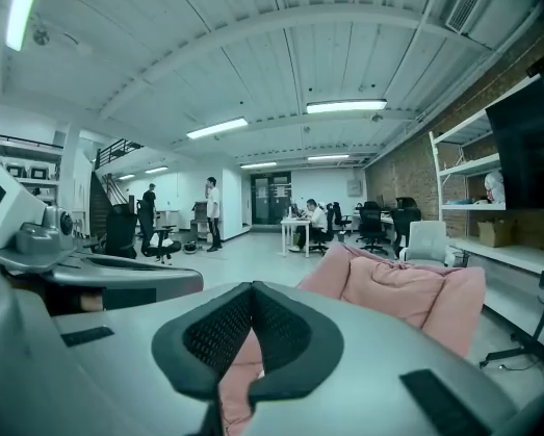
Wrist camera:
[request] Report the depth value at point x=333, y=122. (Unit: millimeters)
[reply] 3060 millimeters.
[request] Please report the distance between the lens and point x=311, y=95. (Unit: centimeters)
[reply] 214.8 centimeters.
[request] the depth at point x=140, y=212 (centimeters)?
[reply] 180.7 centimeters.
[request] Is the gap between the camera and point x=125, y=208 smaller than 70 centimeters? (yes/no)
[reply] No.
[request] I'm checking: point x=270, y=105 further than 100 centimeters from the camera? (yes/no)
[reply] Yes.
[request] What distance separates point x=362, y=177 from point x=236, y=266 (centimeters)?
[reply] 508.4 centimeters.
